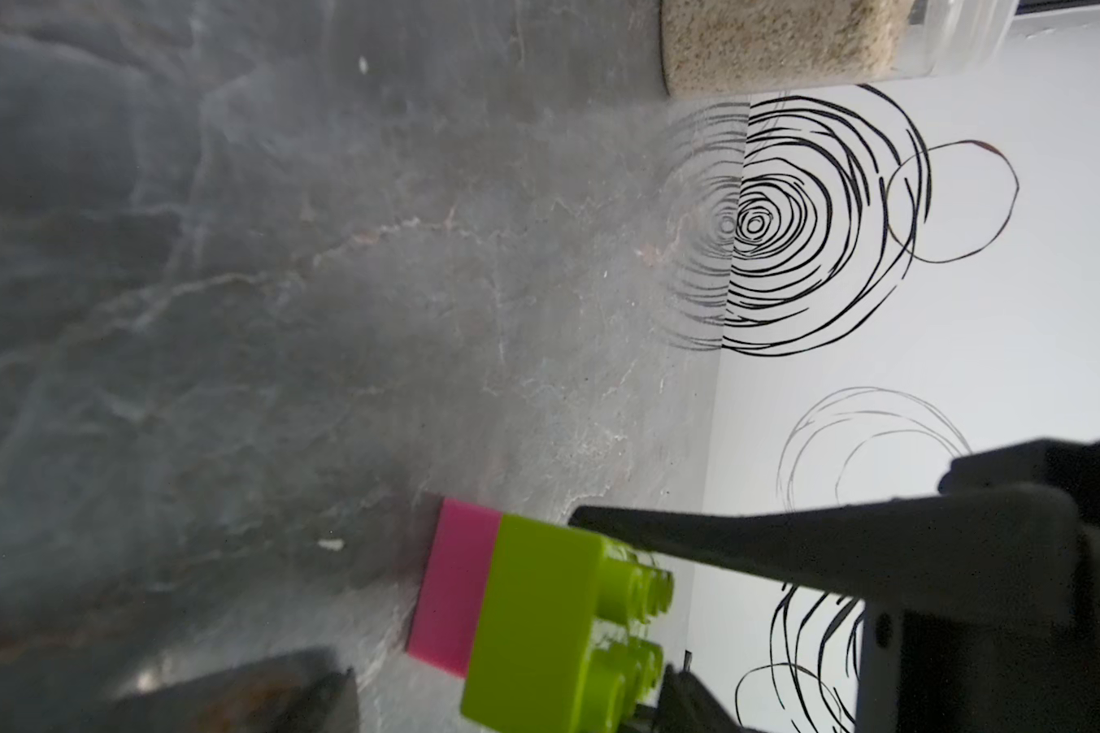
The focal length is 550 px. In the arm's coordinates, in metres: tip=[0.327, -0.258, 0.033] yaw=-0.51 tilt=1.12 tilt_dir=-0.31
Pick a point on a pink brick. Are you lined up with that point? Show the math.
Pink brick: at (456, 592)
Going straight down, the gripper lands at: (382, 644)
Offset right in the image ≈ 0.014 m
Offset up in the image ≈ 0.004 m
Image right, in the arm's axes = (cos(yaw), sin(yaw)) = (cos(-0.51), sin(-0.51)) = (0.873, -0.488)
Image up, in the arm's axes = (-sin(yaw), cos(yaw)) = (0.488, 0.873)
Move = offset right × image right + offset up × image up = 0.014 × (0.873, -0.488) + 0.004 × (0.488, 0.873) = (0.014, -0.003) m
Target = tip + move = (0.327, -0.258) + (0.014, -0.003) = (0.341, -0.261) m
Length of the move = √(0.014² + (-0.003)²) = 0.014 m
Lined up (within 0.02 m)? 0.014 < 0.02, so yes
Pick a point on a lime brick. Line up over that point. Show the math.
Lime brick: at (539, 634)
Going straight down, the gripper lands at: (382, 644)
Offset right in the image ≈ -0.002 m
Offset up in the image ≈ 0.015 m
Image right, in the arm's axes = (cos(yaw), sin(yaw)) = (cos(-0.51), sin(-0.51)) = (0.873, -0.488)
Image up, in the arm's axes = (-sin(yaw), cos(yaw)) = (0.488, 0.873)
Move = offset right × image right + offset up × image up = -0.002 × (0.873, -0.488) + 0.015 × (0.488, 0.873) = (0.006, 0.014) m
Target = tip + move = (0.327, -0.258) + (0.006, 0.014) = (0.333, -0.244) m
Length of the move = √(0.006² + 0.014²) = 0.015 m
Lined up before the move (within 0.02 m)? 0.015 < 0.02, so yes
